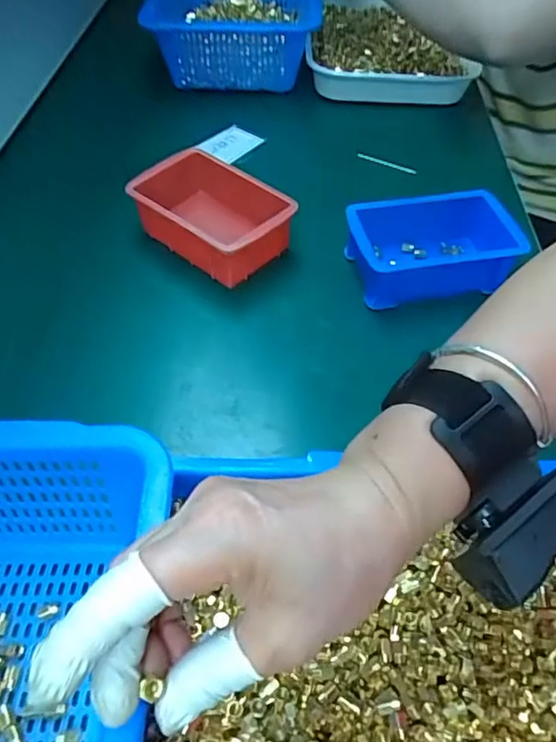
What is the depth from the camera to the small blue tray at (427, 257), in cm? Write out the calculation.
Opposite edges: (346, 258), (526, 236)
Actual size across the line of sight ≈ 17.0 cm
Size in the image = sqrt((526 - 346)^2 + (258 - 236)^2) = 181 px
Focal length ≈ 560 px
Depth = focal length * actual size / size in the image = 560 * 17.0 / 181 = 52.6 cm
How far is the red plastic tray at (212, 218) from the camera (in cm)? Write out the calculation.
Opposite edges: (147, 169), (279, 256)
Actual size across the line of sight ≈ 15.5 cm
Size in the image = sqrt((279 - 147)^2 + (256 - 169)^2) = 158 px
Depth = focal length * actual size / size in the image = 560 * 15.5 / 158 = 54.9 cm
